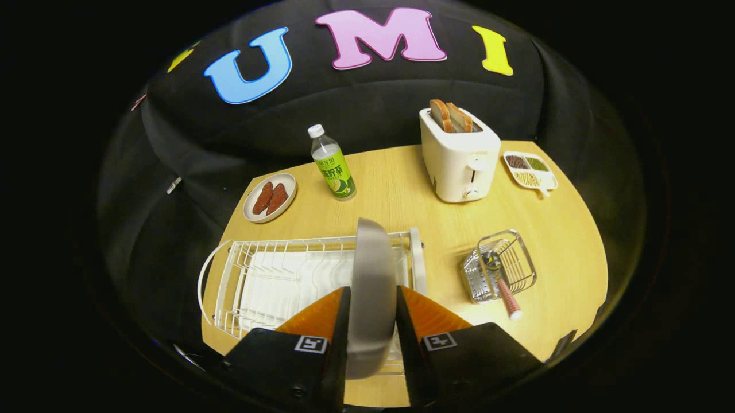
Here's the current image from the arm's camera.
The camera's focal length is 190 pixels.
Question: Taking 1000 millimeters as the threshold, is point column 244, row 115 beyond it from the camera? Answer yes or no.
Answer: no

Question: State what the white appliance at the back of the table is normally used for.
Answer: It is normally used for browning slices of bread.

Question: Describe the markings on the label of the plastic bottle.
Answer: Dark characters and a fruit-like picture on green

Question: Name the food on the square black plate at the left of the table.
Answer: The plate is round and white; it holds reddish-brown pieces that look like meat.

